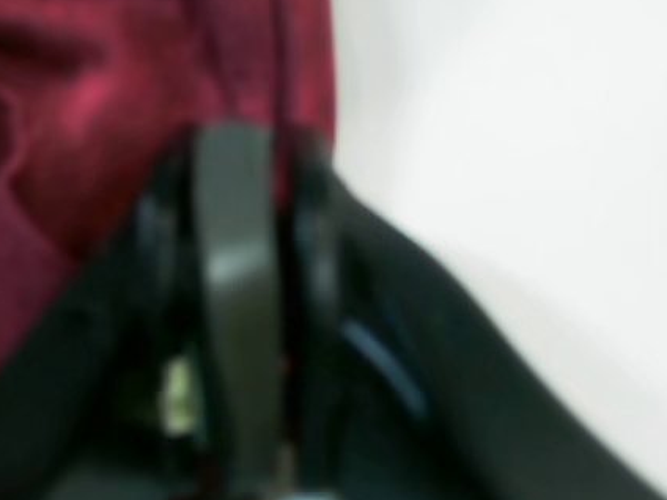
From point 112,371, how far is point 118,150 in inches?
1.95

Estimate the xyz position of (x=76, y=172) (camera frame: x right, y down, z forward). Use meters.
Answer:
(-0.036, -0.011, 0.119)

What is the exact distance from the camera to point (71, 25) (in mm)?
124

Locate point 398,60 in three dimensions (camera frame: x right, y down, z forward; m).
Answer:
(0.010, -0.030, 0.137)

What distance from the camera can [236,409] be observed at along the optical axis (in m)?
0.093

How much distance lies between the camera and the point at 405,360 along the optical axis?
79 millimetres

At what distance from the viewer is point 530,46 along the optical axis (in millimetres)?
136

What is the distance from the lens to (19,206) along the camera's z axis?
11.7cm

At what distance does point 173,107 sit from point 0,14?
3.0 centimetres

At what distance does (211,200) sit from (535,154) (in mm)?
58

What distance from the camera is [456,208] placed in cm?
13.1

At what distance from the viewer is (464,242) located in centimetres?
13.0

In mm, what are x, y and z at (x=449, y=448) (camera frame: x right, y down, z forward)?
(9, 16, 71)

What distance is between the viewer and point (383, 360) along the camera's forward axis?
84 mm

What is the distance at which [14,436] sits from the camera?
0.067 m
